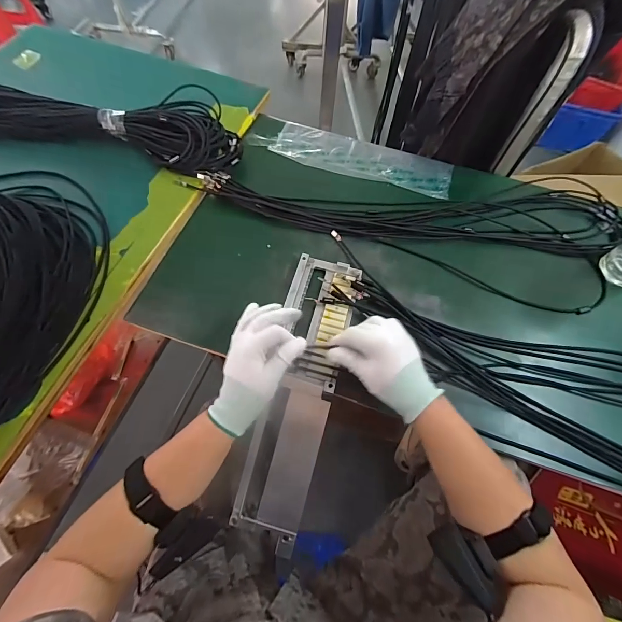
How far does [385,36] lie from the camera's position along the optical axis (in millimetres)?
1161

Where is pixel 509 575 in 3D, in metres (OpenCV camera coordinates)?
(0.189, 0.252, 0.316)

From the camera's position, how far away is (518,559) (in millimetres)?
317

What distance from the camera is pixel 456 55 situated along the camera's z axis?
532 millimetres

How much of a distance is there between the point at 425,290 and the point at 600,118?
1836 millimetres

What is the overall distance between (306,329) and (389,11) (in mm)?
1245

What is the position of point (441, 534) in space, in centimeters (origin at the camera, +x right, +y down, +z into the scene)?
(13.3, 22.8, 33.8)

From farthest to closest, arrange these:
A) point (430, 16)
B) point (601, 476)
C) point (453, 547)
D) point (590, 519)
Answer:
point (430, 16) > point (590, 519) > point (601, 476) > point (453, 547)

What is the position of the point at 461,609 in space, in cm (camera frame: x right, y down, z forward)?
(17.0, 33.8, 37.5)

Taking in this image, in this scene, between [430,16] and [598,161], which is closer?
[430,16]

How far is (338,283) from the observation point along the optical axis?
50.0 centimetres

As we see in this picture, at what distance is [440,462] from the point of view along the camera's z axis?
0.366 meters

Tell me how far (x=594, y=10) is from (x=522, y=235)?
0.297 m

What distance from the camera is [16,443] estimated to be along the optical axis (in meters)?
0.393

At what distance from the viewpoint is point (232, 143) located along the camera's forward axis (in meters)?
0.606

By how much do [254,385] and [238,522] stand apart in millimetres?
200

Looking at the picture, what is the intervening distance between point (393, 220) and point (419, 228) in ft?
0.153

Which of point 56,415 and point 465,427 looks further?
point 56,415

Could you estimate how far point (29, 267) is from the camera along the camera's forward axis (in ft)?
1.403

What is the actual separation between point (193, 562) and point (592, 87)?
88.98 inches

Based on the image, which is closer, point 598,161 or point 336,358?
point 336,358

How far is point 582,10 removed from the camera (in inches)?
17.25

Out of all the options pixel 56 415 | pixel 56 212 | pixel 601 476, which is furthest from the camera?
pixel 56 415
